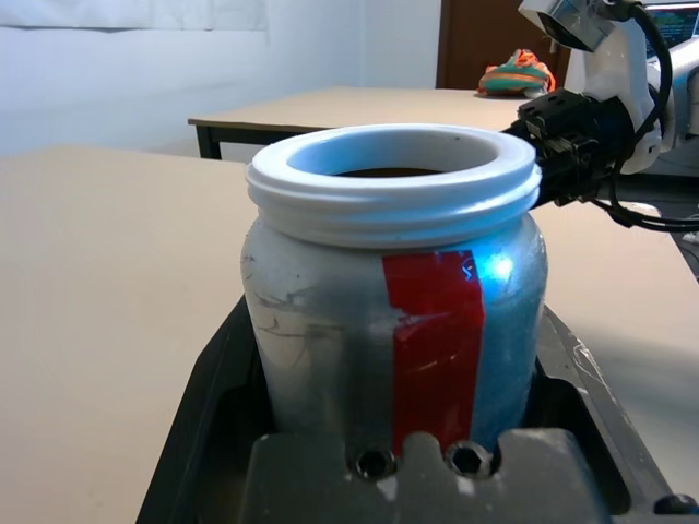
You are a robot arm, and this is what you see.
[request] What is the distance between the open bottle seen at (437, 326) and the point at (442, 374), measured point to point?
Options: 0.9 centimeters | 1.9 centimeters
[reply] 0.9 centimeters
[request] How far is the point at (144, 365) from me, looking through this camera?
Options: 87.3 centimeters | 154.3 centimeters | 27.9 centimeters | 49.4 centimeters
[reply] 27.9 centimeters
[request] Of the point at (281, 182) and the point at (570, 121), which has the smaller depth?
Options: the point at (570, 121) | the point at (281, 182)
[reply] the point at (281, 182)
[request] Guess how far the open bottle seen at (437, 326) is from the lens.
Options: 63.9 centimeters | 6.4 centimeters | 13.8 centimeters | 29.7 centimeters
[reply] 6.4 centimeters
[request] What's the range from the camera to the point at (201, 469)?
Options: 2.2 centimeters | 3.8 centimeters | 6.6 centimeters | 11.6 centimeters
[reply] 6.6 centimeters
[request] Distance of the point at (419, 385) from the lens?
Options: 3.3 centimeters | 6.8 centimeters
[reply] 6.8 centimeters
